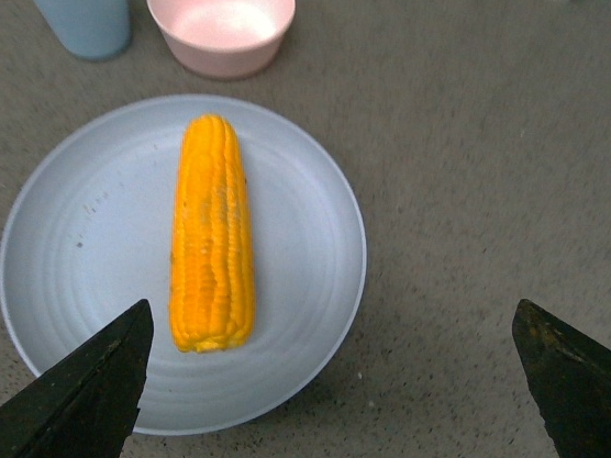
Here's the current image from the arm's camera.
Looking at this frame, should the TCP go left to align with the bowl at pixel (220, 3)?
yes
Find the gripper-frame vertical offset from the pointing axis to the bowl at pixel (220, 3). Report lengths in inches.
1.4 inches up
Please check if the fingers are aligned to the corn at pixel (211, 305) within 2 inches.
no
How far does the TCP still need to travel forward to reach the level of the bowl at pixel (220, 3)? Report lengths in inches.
14.9 inches
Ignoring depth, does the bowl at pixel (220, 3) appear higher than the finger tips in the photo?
yes
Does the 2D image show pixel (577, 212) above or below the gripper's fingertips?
above
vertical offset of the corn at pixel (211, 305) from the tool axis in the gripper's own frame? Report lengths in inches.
3.6 inches down
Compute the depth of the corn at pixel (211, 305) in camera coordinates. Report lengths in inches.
9.3 inches
